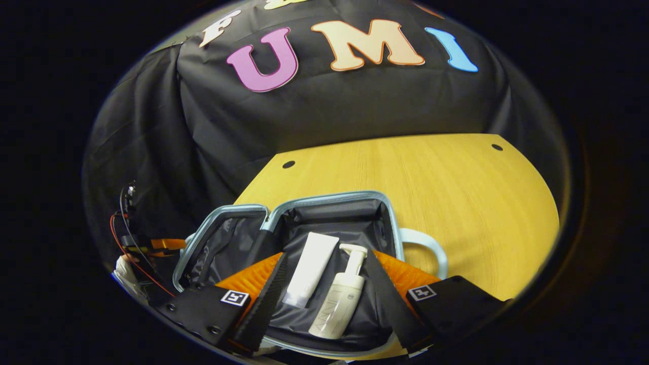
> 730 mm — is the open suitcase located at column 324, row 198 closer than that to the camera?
Yes
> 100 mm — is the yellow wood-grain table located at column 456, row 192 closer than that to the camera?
No
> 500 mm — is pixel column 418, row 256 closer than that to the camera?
Yes
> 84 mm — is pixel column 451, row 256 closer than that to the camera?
No
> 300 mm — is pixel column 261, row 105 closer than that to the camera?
No
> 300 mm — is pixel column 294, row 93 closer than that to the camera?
No
